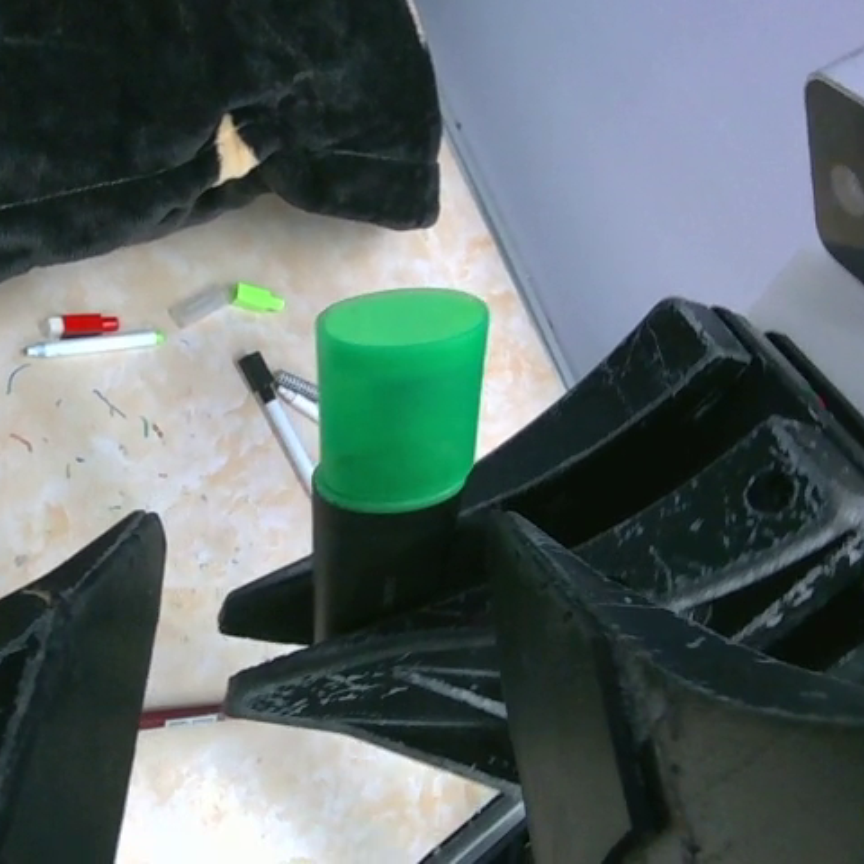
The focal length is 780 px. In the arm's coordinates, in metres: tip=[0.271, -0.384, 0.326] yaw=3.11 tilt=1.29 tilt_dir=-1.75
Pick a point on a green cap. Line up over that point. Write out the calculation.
Green cap: pixel (398, 337)
Where the gripper would land: (324, 533)
Error right in the image ≈ -0.012 m (as if seen from straight overhead; perspective puts the point's pixel right of the landing spot)
Error up in the image ≈ 0.017 m
Image right, in the arm's axes = (cos(yaw), sin(yaw)) = (cos(3.11), sin(3.11)) = (-1.000, 0.032)
Image up, in the arm's axes = (-sin(yaw), cos(yaw)) = (-0.032, -1.000)
Move = error right × image right + error up × image up = -0.012 × (-1.000, 0.032) + 0.017 × (-0.032, -1.000) = (0.011, -0.017) m
Goal = tip + move = (0.271, -0.384) + (0.011, -0.017) = (0.282, -0.401) m
Distance to move = √(0.011² + (-0.017)²) = 0.02025 m
Lined up before the move (within 0.02 m)? 0.02025 ≥ 0.02, so no
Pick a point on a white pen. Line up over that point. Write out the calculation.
White pen: pixel (150, 337)
Where the gripper would land: (324, 533)
Error right in the image ≈ 0.035 m (as if seen from straight overhead; perspective puts the point's pixel left of the landing spot)
Error up in the image ≈ 0.194 m
Image right, in the arm's axes = (cos(yaw), sin(yaw)) = (cos(3.11), sin(3.11)) = (-1.000, 0.032)
Image up, in the arm's axes = (-sin(yaw), cos(yaw)) = (-0.032, -1.000)
Move = error right × image right + error up × image up = 0.035 × (-1.000, 0.032) + 0.194 × (-0.032, -1.000) = (-0.041, -0.193) m
Goal = tip + move = (0.271, -0.384) + (-0.041, -0.193) = (0.230, -0.577) m
Distance to move = √((-0.041)² + (-0.193)²) = 0.197 m
Lined up before the move (within 0.02 m)? 0.197 ≥ 0.02, so no
